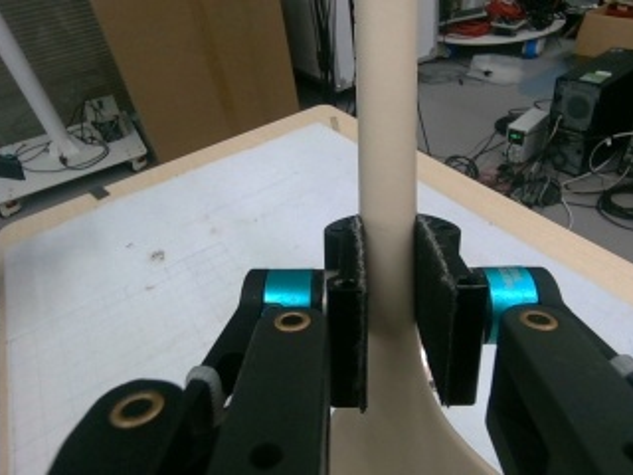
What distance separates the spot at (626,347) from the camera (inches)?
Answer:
13.3in
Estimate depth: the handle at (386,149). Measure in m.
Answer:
0.098m
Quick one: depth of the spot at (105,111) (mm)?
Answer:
2318mm
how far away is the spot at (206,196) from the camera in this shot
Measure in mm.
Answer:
628mm
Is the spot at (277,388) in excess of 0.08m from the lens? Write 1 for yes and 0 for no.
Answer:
0
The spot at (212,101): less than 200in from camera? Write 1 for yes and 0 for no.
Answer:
1
